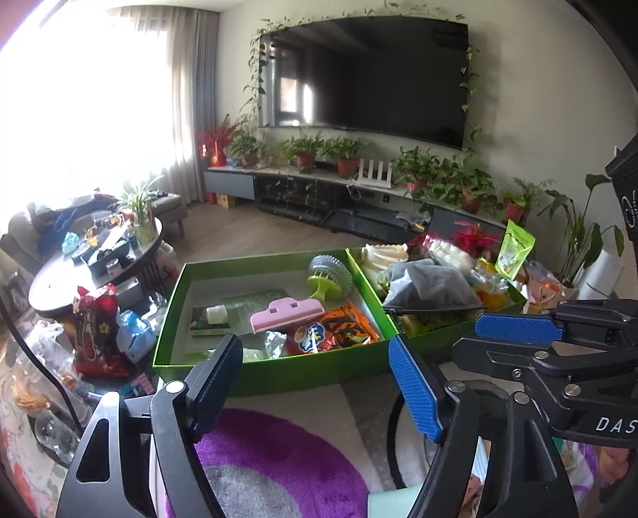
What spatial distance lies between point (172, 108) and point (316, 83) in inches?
54.63

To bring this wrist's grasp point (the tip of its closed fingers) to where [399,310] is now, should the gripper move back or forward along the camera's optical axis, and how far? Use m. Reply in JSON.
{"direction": "forward", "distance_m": 0.122}

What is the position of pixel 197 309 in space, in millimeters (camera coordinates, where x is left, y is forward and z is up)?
(177, 333, -56)

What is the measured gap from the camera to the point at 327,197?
1.643 meters

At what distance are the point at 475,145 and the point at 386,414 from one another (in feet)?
5.234

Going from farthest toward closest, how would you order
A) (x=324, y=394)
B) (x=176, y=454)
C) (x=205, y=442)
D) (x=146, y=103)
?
(x=146, y=103) → (x=324, y=394) → (x=205, y=442) → (x=176, y=454)

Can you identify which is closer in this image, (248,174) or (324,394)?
(324,394)

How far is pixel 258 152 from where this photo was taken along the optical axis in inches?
73.61

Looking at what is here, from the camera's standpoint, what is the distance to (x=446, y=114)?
1.108 m

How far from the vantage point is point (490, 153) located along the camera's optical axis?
1117mm

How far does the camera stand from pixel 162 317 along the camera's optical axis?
0.569 meters

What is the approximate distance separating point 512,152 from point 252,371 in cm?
172.9

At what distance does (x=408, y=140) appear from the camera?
4.378 feet

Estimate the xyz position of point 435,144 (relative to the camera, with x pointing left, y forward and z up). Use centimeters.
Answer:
(-73.7, 125.1, 79.6)

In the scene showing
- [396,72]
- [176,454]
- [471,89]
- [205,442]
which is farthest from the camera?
[396,72]

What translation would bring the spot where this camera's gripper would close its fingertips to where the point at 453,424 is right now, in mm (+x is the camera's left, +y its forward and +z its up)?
(-40, -77, -10)

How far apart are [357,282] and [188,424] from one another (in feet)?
1.041

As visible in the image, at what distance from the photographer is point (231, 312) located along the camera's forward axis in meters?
0.318

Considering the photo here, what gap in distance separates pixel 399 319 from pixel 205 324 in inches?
9.98

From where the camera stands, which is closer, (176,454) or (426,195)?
(176,454)

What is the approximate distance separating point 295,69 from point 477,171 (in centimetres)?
146.0

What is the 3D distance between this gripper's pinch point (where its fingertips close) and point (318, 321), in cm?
17.9

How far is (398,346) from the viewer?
0.339 ft

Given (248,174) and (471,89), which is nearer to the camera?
(471,89)

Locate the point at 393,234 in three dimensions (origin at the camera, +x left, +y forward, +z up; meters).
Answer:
(-0.491, 1.512, 0.237)

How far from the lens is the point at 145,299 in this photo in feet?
2.106

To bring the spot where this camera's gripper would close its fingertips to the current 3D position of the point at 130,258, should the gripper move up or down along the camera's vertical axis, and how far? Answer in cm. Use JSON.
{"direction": "up", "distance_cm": 8.1}
